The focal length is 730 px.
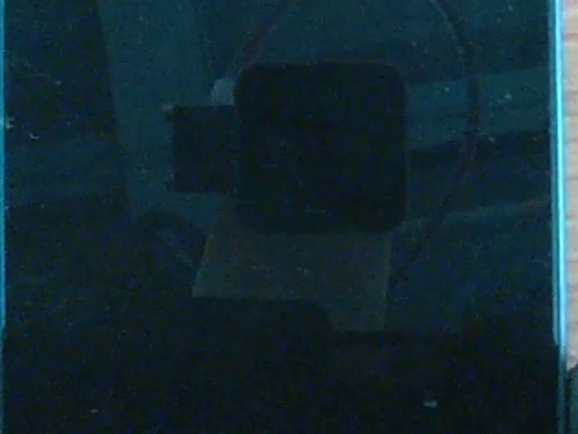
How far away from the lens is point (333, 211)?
0.092 meters

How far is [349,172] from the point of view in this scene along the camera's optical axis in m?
0.091

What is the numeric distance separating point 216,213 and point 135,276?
0.013 m

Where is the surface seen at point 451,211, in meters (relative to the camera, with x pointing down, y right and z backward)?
(-0.001, 0.020, -0.092)

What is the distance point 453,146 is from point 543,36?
1.8 cm

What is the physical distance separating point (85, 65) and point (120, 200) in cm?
1.8

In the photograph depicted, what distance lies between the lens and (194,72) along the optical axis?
9.0cm

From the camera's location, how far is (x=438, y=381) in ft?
0.307

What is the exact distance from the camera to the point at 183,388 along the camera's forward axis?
9.3cm

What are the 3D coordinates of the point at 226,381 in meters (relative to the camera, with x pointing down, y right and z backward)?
(0.020, -0.008, -0.093)

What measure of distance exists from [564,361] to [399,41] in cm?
4.5

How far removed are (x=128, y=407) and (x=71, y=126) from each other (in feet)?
0.118

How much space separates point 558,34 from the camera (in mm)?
92

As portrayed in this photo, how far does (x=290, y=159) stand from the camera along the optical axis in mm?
91

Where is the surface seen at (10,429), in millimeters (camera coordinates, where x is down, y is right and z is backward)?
(26, -35, -93)

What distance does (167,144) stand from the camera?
9.1cm

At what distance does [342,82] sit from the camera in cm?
9.0

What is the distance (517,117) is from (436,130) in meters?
0.011
